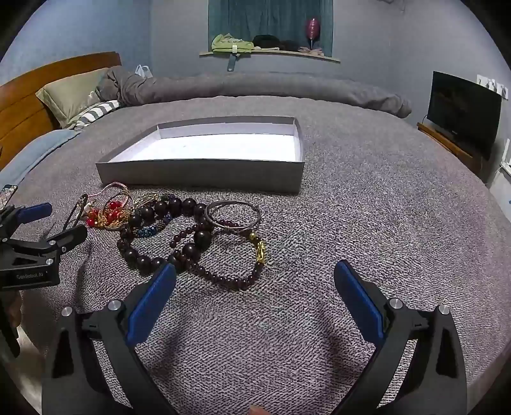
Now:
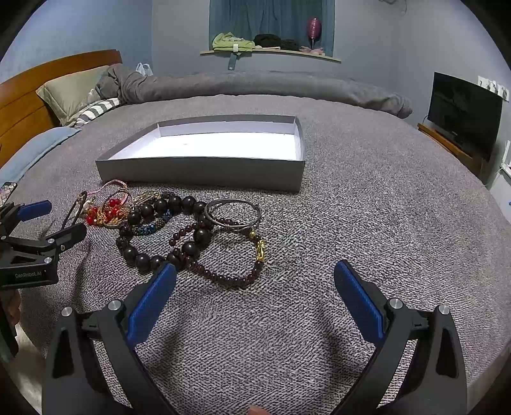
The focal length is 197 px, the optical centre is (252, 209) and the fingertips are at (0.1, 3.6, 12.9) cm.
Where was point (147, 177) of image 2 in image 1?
[148, 180]
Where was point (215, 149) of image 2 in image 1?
[215, 151]
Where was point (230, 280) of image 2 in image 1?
[230, 281]
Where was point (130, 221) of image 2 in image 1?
[130, 223]
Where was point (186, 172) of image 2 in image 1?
[186, 174]
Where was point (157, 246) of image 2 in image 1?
[158, 248]
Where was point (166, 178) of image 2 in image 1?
[167, 180]
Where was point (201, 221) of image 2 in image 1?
[201, 222]
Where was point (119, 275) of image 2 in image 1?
[120, 277]
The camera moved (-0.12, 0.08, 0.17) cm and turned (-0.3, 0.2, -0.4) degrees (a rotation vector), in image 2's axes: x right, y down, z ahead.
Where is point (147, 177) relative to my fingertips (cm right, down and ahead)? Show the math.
Same point in image 1: (148, 180)
Lens distortion: too large to triangulate
Depth by eye ≈ 21.6 cm
Right of the camera ≈ -13.0 cm
Down from the camera ≈ -3.9 cm
From the fingertips = (right, down, depth) − fingertips = (-13.0, -3.9, 21.6) − (0.1, 3.6, 12.9) = (-13.1, -7.5, 8.7) cm
If I closed now, would that point be between the fingertips? no
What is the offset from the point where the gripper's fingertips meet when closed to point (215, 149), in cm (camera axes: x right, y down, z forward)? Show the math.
Same point in image 1: (215, 151)
Lens distortion: small
Without the rotation = (215, 151) rotated by (0.3, -0.2, 0.4) degrees = (215, 150)
Parallax in y = 150 − 149 = 1 px, too small to triangulate
Depth by eye ≈ 29.6 cm
Right of the camera ≈ -5.8 cm
Down from the camera ≈ -9.5 cm
From the fingertips = (right, down, depth) − fingertips = (-5.8, -9.5, 29.6) − (0.1, 3.6, 12.9) = (-5.9, -13.1, 16.7) cm
If I closed now, would that point be between the fingertips? no
